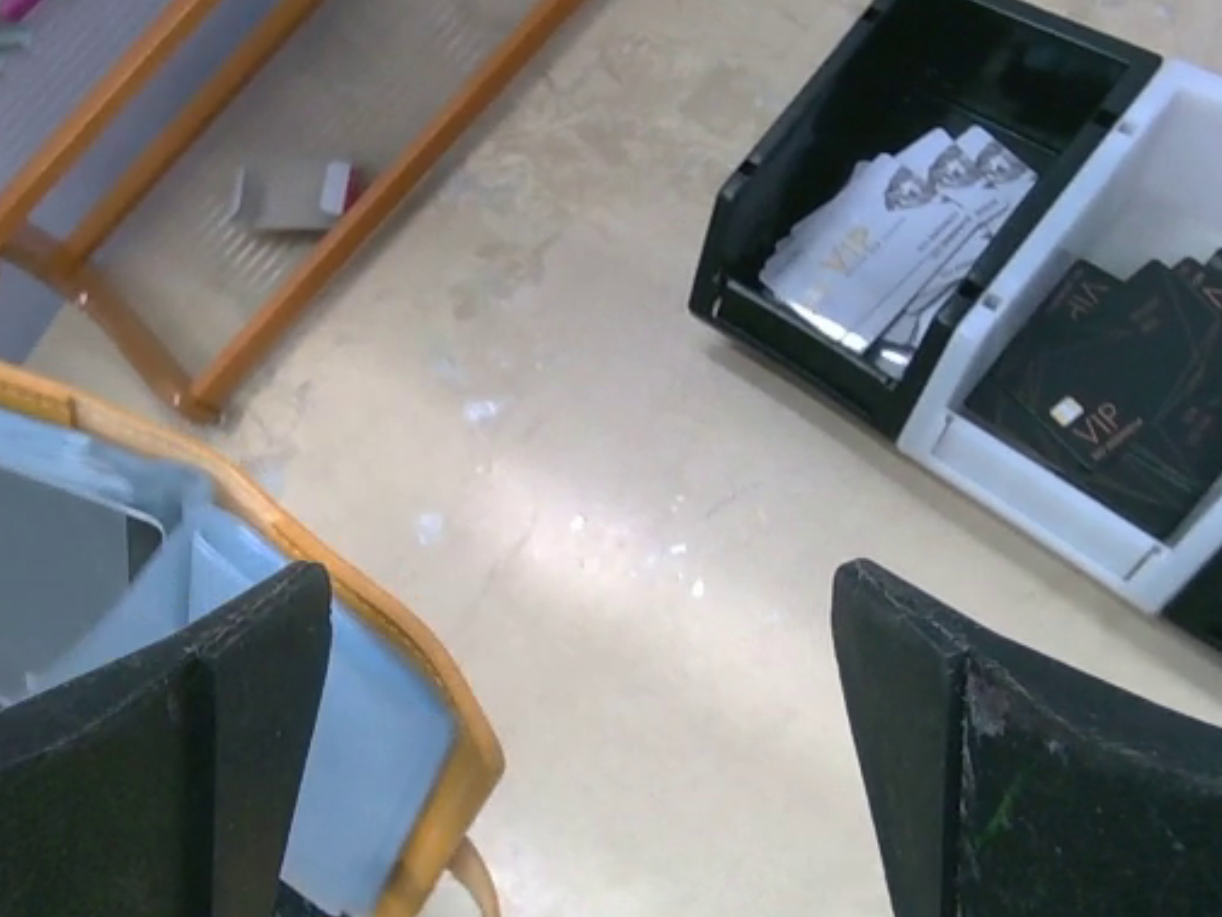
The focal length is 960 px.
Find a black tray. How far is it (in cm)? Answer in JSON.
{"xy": [944, 52], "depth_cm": 44.5}
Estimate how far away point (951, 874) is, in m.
0.101
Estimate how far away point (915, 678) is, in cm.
11.1
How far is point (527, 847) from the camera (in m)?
0.451
